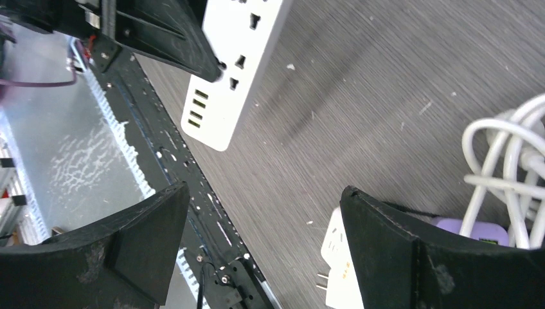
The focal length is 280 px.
Does the white power strip at (243, 22) lie closer than 20 centimeters to the tips of the claw? Write 1 for yes and 0 for no.
1
